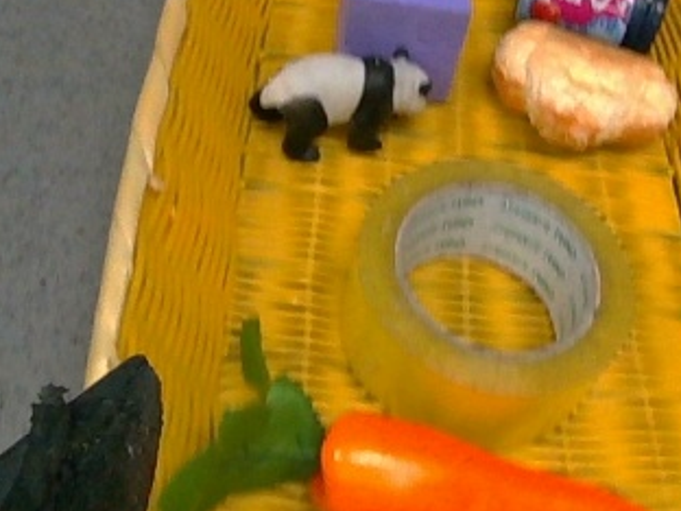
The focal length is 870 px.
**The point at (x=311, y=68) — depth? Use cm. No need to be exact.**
40 cm

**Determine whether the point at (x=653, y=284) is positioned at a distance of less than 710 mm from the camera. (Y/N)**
Y

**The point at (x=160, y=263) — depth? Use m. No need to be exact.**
0.32 m

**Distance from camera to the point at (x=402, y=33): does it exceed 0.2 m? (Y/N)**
Y

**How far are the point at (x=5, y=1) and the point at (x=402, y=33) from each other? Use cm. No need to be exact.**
22 cm

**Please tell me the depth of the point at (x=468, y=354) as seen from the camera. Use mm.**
307 mm

